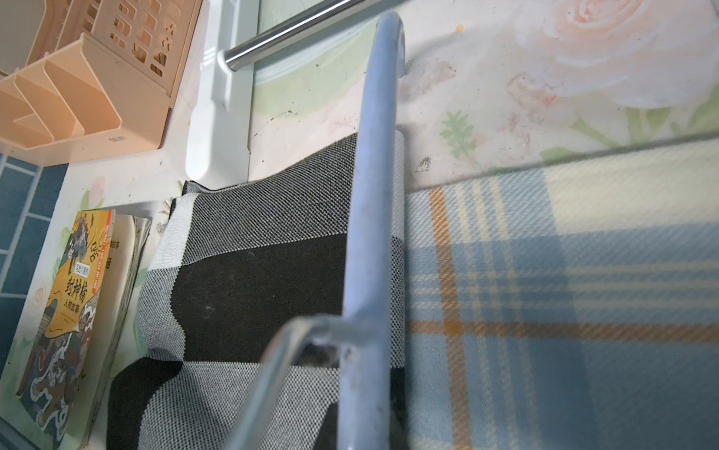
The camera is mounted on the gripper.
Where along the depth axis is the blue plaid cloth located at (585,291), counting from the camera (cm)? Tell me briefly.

The depth is 14.3 cm.

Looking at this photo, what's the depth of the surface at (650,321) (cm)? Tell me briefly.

13.1 cm.

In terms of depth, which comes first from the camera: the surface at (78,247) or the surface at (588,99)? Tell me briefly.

The surface at (588,99) is nearer.

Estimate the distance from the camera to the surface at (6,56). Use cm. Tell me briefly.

Roughly 36.7 cm from the viewpoint.

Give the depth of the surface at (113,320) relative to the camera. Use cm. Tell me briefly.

The surface at (113,320) sits about 29.7 cm away.

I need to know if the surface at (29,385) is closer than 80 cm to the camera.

Yes

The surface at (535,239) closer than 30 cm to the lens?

Yes

